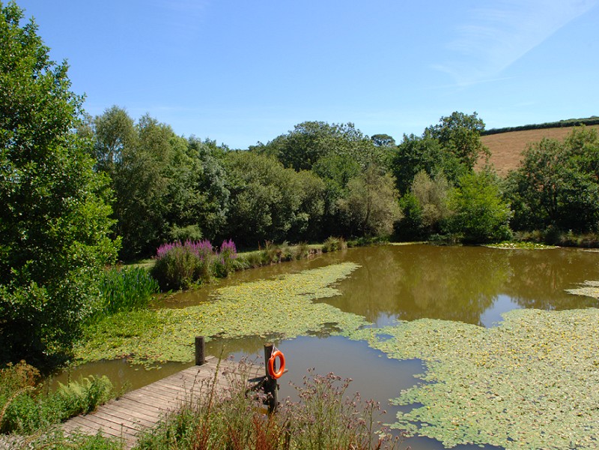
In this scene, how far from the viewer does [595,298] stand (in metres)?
13.9

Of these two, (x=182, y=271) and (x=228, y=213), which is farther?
(x=228, y=213)

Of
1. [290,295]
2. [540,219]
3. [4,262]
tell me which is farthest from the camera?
[540,219]

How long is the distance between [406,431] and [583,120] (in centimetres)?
6157

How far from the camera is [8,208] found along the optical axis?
24.3 ft

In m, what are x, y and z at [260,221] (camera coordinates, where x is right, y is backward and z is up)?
(-2.19, -24.23, 0.19)

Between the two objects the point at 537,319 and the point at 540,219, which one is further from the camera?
the point at 540,219

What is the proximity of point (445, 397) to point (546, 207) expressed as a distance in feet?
89.4

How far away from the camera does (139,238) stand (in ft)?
64.3

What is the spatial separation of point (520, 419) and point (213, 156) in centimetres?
2365

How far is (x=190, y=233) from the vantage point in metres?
20.6

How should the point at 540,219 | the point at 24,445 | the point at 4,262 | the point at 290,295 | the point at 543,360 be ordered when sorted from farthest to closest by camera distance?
the point at 540,219, the point at 290,295, the point at 543,360, the point at 4,262, the point at 24,445

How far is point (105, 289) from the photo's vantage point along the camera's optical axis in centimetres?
1130

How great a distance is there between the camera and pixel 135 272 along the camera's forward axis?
13.0 m

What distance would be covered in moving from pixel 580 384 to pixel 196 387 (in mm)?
6496

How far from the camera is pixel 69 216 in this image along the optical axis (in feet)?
26.3

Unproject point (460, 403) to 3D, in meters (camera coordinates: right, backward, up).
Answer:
(2.56, -6.86, -2.84)

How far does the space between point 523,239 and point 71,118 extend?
28.8 meters

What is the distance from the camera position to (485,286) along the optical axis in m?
16.3

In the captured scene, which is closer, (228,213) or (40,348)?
(40,348)

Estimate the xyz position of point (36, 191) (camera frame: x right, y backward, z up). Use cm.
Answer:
(-455, -736, 58)

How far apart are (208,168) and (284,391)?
1726 centimetres

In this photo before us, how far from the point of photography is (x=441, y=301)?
46.1 ft
